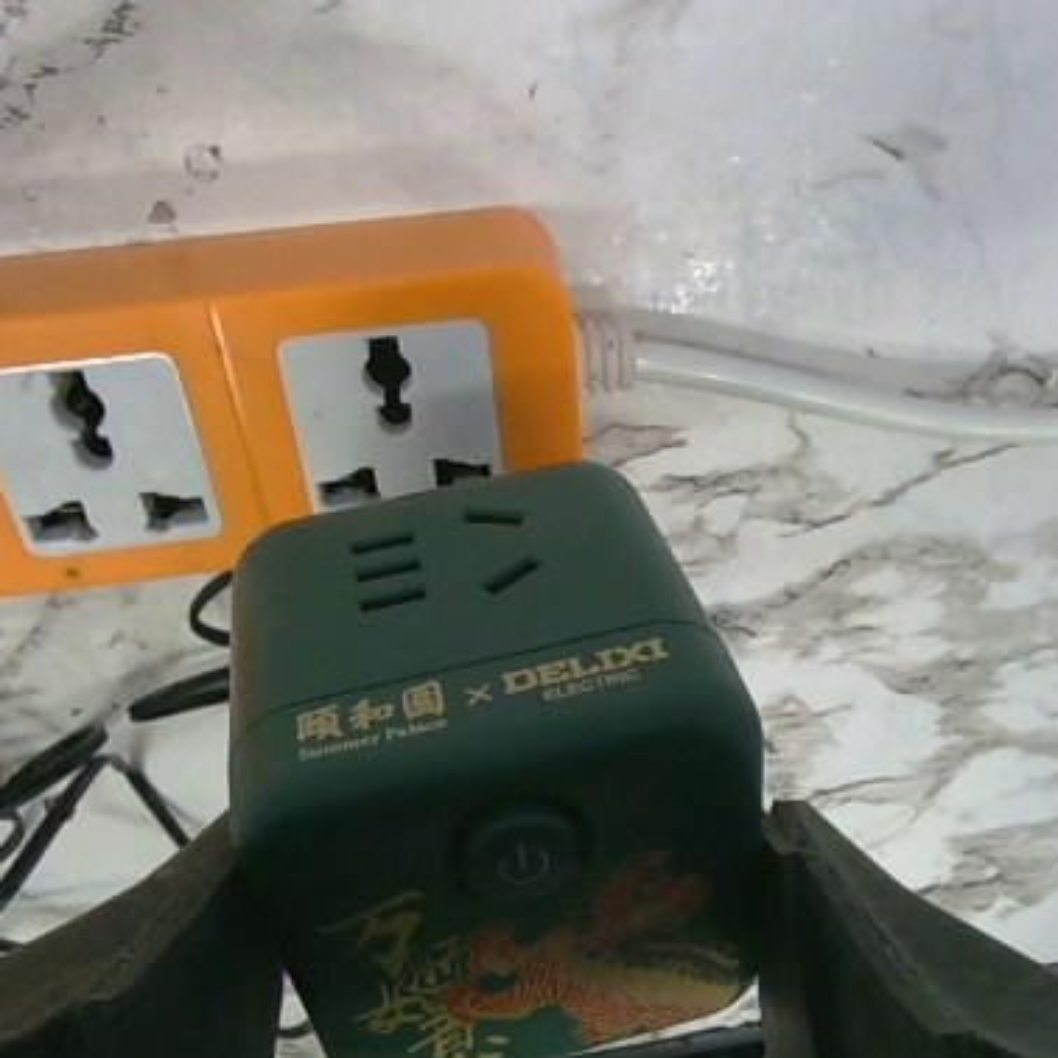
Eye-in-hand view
(1) Suppose the camera were aimed squarely at the dark green socket cube at pixel x=499, y=734. Which way, right or left, should it pan to center the orange power strip at pixel x=51, y=421?
Solution: Left.
(2) Someone says the dark green socket cube at pixel x=499, y=734 is nearer to the camera than the orange power strip at pixel x=51, y=421. Are they right?
Solution: Yes.
(3) If you swept your gaze across the photo from one side edge to the other, which edge, right or left, should you start from to reach the orange power strip at pixel x=51, y=421 as early as possible?
Solution: Left.
(4) Assuming the dark green socket cube at pixel x=499, y=734 and the orange power strip at pixel x=51, y=421 were identical in real size, which would cover fewer pixels, the dark green socket cube at pixel x=499, y=734 or the orange power strip at pixel x=51, y=421?
Solution: The orange power strip.
